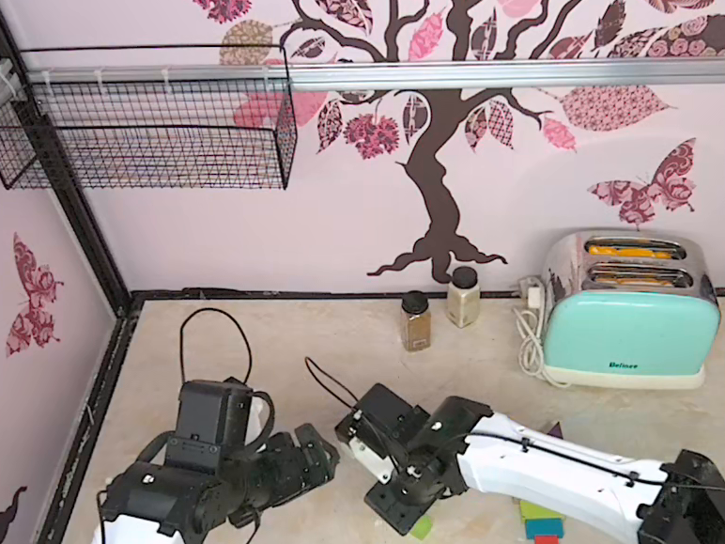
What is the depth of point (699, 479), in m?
0.528
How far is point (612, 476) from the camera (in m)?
0.551
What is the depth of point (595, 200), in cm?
113.9
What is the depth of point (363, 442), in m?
0.728
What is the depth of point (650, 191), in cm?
113.2
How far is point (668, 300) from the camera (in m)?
1.000
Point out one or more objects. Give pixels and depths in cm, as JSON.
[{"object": "white toaster power cord", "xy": [532, 328], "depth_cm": 107.8}, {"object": "mint green toaster", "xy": [639, 308], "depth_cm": 100.2}, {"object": "brown spice jar", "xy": [418, 332], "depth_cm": 112.7}, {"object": "pale spice jar", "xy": [464, 291], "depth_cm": 113.4}]
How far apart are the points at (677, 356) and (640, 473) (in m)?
0.550
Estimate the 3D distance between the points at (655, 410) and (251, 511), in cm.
68.6
